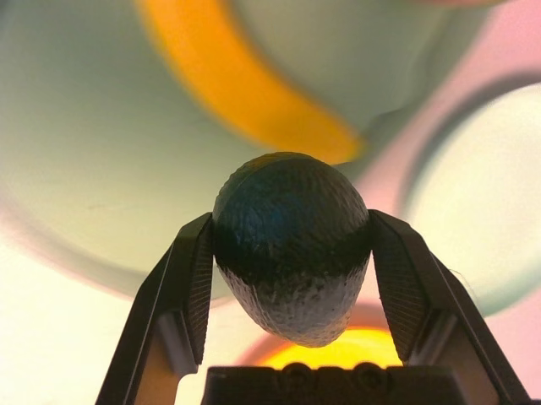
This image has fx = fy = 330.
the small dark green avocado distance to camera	9.9 centimeters
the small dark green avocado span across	5.5 centimeters
